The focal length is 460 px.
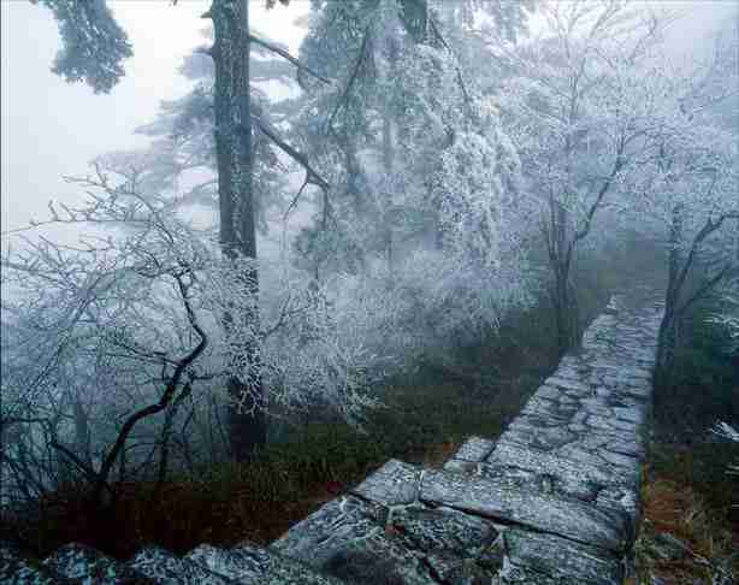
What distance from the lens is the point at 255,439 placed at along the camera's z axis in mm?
5699

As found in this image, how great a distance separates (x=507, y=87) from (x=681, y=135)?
3.91 metres

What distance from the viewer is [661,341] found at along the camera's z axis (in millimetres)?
7695

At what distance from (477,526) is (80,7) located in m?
7.44

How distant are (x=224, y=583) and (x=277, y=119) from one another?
15.7 metres

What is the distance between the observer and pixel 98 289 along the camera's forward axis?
3.90 metres

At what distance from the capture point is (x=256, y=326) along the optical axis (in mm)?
4754

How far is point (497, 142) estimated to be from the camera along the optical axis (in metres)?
6.72

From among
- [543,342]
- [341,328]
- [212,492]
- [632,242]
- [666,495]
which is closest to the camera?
[212,492]

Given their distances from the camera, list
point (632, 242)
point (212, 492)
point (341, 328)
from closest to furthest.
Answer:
point (212, 492) → point (341, 328) → point (632, 242)

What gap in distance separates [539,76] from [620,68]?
2.04m

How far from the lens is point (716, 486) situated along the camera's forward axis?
16.8 ft

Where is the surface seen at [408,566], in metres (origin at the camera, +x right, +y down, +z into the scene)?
(0.19, 1.31, 2.21)

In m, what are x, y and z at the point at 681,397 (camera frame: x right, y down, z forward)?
(5.20, 1.75, 7.67)

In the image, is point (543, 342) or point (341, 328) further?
point (543, 342)

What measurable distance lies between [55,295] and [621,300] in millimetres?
13877

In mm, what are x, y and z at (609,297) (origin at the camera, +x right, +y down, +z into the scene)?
(7319, 165, 14039)

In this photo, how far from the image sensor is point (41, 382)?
349cm

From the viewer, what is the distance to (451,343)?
9609 millimetres

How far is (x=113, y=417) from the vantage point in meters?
5.29

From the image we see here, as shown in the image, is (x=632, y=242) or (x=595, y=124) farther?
(x=632, y=242)

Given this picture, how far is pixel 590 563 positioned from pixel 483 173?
16.8 feet
